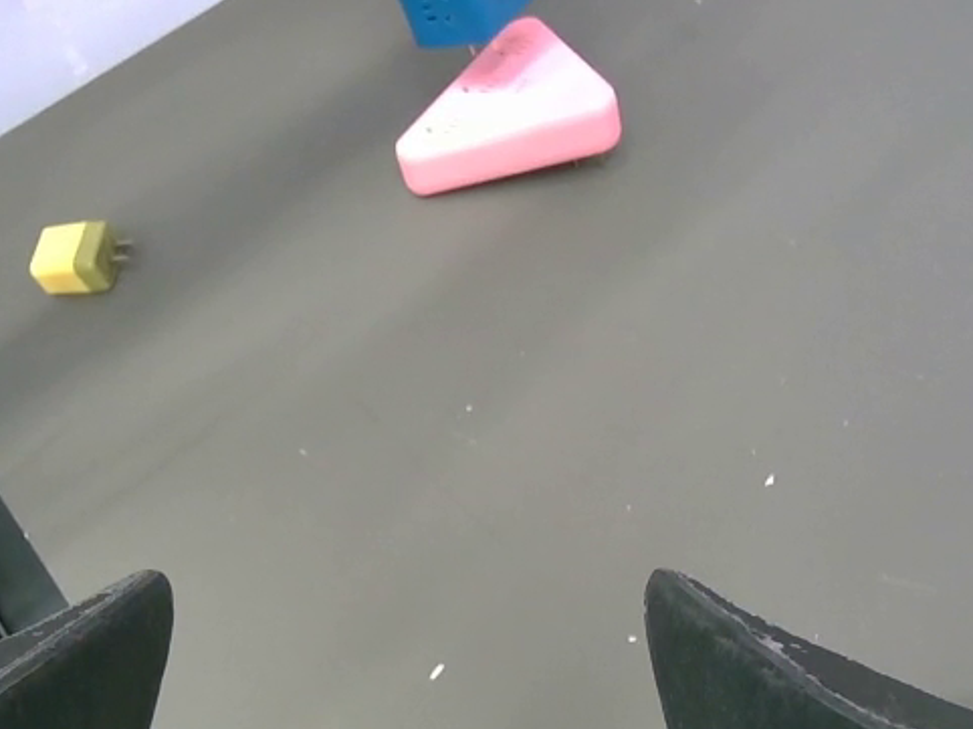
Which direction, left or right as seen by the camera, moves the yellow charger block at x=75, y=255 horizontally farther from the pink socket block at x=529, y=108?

left

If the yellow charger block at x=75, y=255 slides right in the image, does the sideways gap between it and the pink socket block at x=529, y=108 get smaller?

yes

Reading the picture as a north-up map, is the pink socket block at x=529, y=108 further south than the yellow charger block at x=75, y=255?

no

